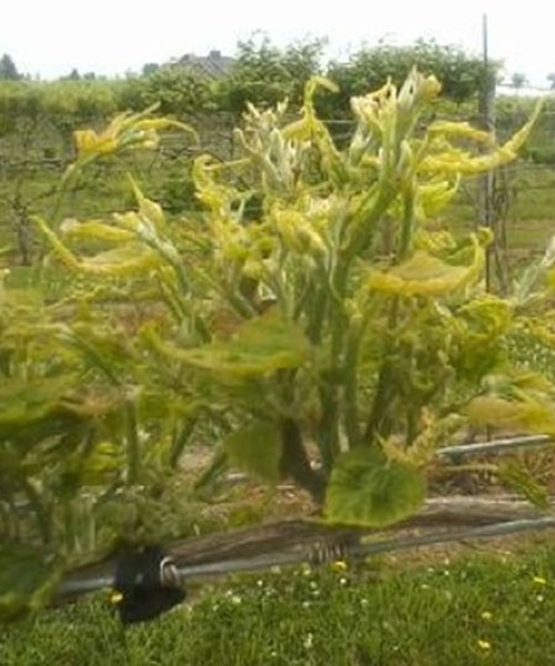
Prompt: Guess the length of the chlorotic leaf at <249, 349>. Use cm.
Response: 8.9 centimeters

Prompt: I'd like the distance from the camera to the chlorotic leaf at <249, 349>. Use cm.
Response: 137.3 centimeters

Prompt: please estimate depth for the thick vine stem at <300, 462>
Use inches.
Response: 55.5 inches

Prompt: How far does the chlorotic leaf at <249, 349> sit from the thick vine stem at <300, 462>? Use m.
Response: 0.086 meters

